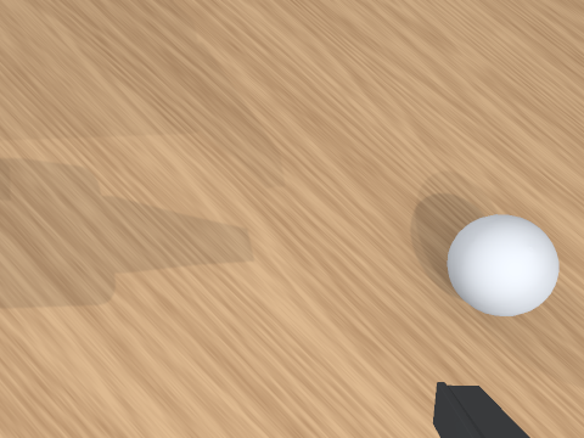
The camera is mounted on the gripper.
The spot at pixel (415, 403) appears at a camera distance of 22.2 cm.
From where the picture was taken, the ball at (503, 265) is about 20.8 cm away.
Looking through the camera, the spot at pixel (16, 245) is about 21.4 cm away.
The camera is separated from the spot at pixel (393, 48) by 28.6 cm.
